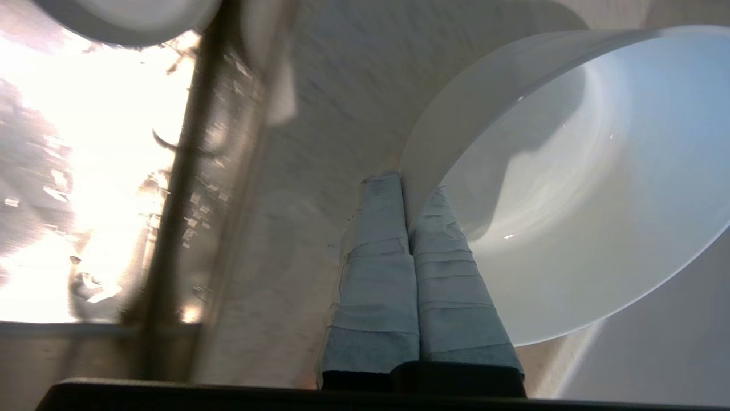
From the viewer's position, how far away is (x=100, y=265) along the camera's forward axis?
31.8 cm

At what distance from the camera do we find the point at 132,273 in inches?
12.98

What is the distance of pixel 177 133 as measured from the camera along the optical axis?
319 millimetres

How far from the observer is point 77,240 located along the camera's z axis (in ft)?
1.015

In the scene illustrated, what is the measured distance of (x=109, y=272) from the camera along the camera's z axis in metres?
0.322

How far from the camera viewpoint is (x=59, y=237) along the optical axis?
1.005ft

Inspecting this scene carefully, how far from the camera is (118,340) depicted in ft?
1.106

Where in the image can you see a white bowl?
(570,188)

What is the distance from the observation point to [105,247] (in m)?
0.316
